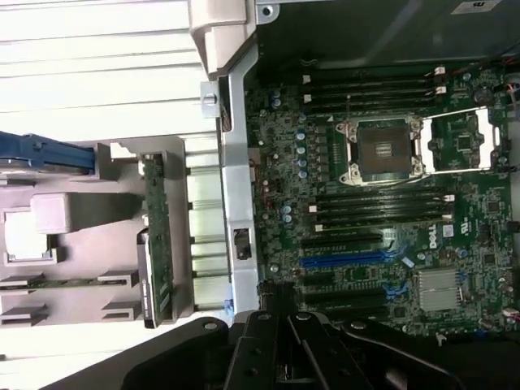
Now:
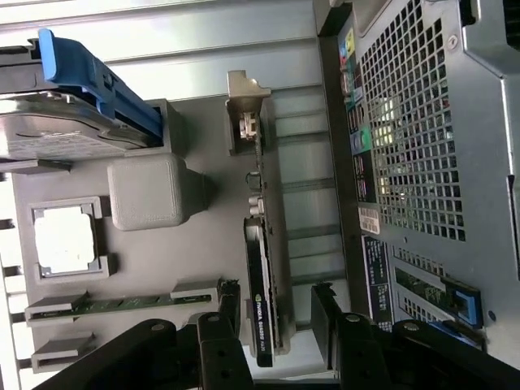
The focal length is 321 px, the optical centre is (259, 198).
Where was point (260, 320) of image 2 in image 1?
[145, 296]
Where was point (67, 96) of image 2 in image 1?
[9, 160]
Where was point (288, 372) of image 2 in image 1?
hidden
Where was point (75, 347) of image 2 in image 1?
[29, 312]
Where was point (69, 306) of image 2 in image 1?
[25, 283]
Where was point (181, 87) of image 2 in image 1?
[118, 128]
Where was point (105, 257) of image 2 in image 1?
[54, 249]
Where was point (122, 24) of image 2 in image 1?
[78, 81]
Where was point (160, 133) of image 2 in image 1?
[93, 165]
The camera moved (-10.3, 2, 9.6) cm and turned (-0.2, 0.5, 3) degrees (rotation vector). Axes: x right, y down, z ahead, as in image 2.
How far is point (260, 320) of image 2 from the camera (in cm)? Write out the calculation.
In image 1: (145, 296)
Lens distortion: small
Without the rotation = (145, 296) rotated by (0.2, -0.5, -3) degrees = (147, 301)
Parallax in x = 147 - 260 = -113 px
Pixels from centre = 147 - 259 = -112 px
Depth = (focal length * move right - pixels from centre * move ahead) / parallax = (321 * (-10.3) - (-112) * 9.6) / (-113) = (-3306.3 - (-1075.2)) / (-113) = -2231.1 / (-113) = 19.7 cm
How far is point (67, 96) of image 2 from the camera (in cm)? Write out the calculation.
In image 1: (9, 160)
Lens distortion: small
Without the rotation = (9, 160) rotated by (0.2, -0.5, -3) degrees = (3, 172)
Parallax in y = 172 - 96 = 76 px
Pixels from centre = 172 - 198 = -26 px
Depth = (focal length * move down - pixels from centre * move ahead) / parallax = (321 * 2 - (-26) * 9.6) / 76 = (642 - (-249.6)) / 76 = 891.6 / 76 = 11.7 cm
